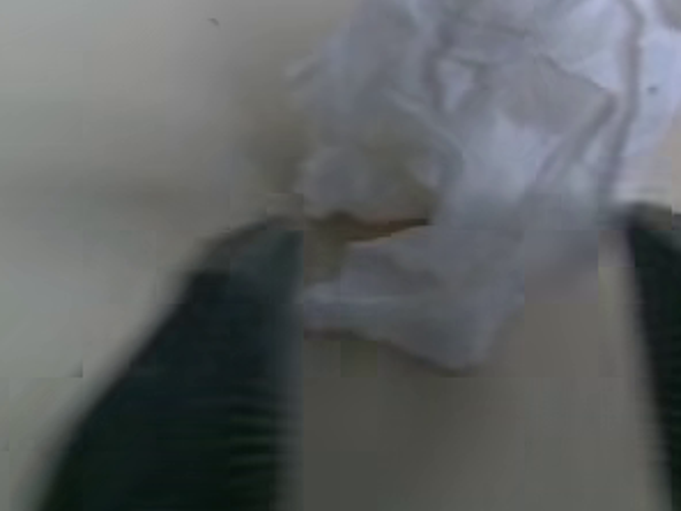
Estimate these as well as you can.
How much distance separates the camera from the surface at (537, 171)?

The surface at (537, 171) sits about 10.5 cm away.

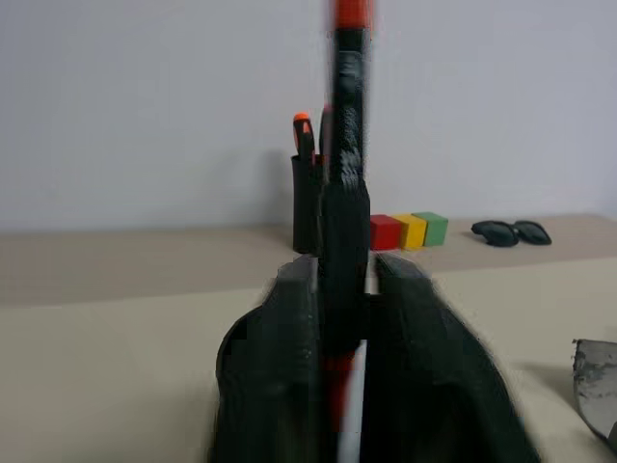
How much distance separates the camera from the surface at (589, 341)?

The surface at (589, 341) sits about 26.9 cm away.

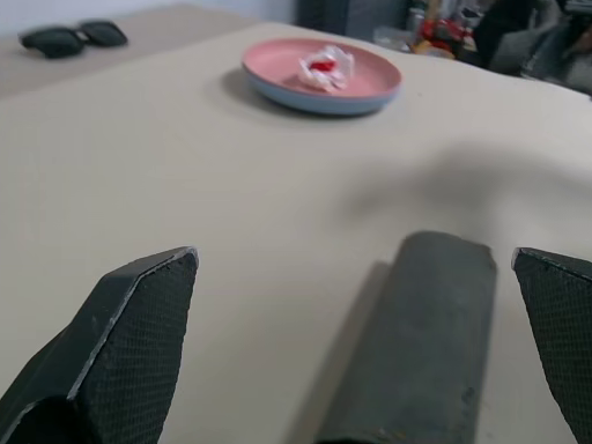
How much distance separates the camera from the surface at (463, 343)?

The surface at (463, 343) sits about 20.9 cm away.

